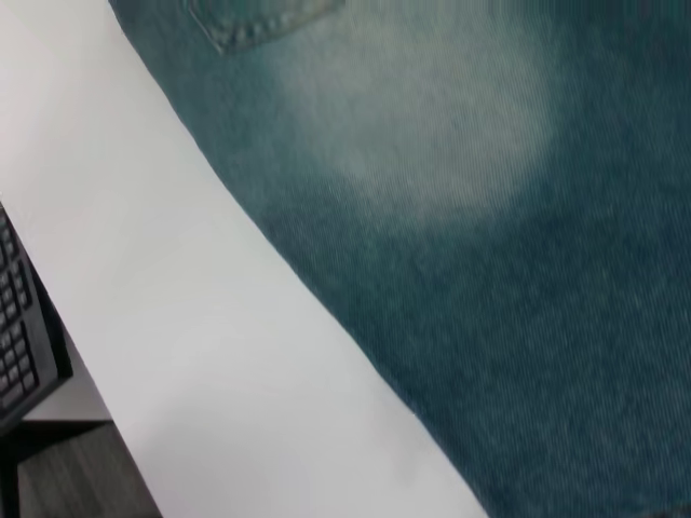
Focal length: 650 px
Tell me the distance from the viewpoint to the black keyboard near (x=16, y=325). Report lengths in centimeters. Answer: 65.7 centimetres
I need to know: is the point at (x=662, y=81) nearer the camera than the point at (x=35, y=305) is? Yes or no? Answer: Yes
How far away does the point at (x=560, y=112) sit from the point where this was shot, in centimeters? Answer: 22.6 centimetres
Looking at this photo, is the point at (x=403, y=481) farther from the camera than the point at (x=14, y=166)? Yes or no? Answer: No
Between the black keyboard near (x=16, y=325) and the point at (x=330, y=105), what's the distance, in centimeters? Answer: 51.6 centimetres
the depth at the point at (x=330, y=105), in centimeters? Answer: 27.8 centimetres
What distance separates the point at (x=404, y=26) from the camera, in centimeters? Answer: 26.8 centimetres
